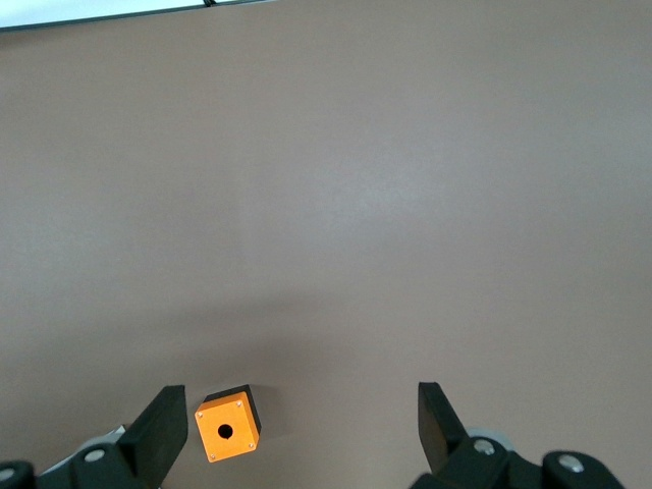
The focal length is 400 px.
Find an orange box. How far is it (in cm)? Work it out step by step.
Location: (227, 420)
Opposite edges: (219, 392), (238, 454)
Size in pixels = √((238 − 219)² + (454 − 392)²) = 65 px
Actual size ≈ 9.6 cm
Depth = focal length × actual size ÷ size in pixels = 400 × 9.6 ÷ 65 = 59.1 cm
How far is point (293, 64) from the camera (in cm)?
61.3
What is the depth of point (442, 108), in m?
0.621
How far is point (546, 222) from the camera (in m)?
0.632
